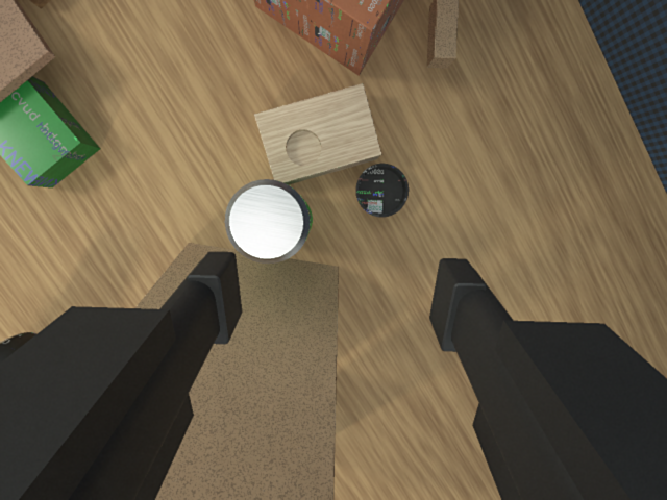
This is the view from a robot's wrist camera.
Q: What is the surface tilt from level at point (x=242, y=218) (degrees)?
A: 0
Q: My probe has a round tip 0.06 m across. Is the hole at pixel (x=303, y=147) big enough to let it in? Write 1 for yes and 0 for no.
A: 0
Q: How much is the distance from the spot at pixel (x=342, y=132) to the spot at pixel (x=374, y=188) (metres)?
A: 0.06
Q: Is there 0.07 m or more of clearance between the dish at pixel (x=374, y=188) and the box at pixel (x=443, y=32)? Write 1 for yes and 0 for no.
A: 1
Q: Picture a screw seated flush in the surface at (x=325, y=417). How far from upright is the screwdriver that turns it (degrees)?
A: 65
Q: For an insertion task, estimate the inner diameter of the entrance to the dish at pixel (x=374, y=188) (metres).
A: 0.05
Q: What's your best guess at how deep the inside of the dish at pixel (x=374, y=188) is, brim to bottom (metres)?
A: 0.01
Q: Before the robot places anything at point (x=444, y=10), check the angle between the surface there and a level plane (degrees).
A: 0
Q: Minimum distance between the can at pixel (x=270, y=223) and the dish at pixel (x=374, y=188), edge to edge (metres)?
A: 0.05
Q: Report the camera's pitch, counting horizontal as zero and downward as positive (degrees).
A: 83
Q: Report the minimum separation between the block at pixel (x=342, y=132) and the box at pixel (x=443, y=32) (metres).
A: 0.07
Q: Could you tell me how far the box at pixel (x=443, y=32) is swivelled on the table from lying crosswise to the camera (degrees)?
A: 89
